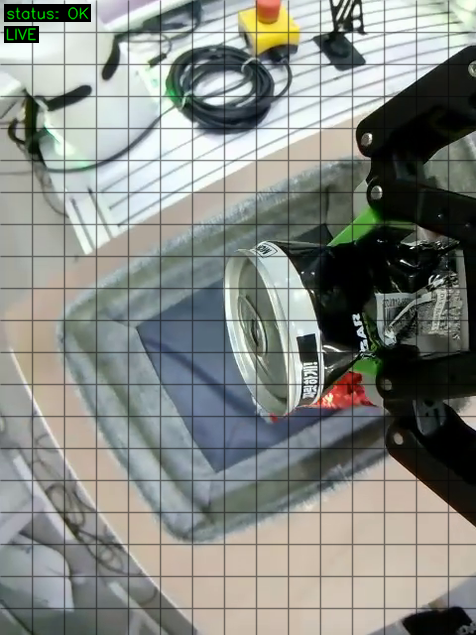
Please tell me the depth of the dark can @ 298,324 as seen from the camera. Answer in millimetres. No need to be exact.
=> 106
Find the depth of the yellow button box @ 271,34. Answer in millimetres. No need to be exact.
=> 405
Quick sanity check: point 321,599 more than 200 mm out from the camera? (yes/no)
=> yes
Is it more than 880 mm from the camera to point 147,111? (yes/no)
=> no
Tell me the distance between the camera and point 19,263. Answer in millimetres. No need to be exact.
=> 1176
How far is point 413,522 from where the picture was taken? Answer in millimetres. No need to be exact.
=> 330
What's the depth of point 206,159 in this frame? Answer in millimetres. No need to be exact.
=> 465
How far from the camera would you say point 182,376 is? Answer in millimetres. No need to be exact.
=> 323
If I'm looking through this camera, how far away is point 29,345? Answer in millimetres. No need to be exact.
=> 334
